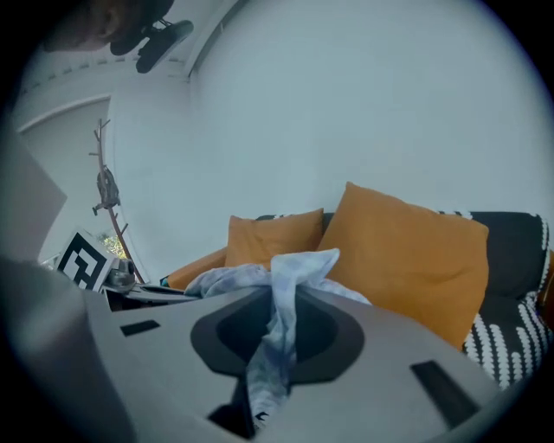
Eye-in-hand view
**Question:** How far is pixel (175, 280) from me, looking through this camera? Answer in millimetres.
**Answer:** 511

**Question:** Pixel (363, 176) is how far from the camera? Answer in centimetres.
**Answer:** 43.4

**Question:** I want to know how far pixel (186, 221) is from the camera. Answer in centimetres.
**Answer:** 125.5

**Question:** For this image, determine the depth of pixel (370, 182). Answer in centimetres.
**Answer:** 42.1

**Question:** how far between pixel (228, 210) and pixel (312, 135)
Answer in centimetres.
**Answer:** 93.1

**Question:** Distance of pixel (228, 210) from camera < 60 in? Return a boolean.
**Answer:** True

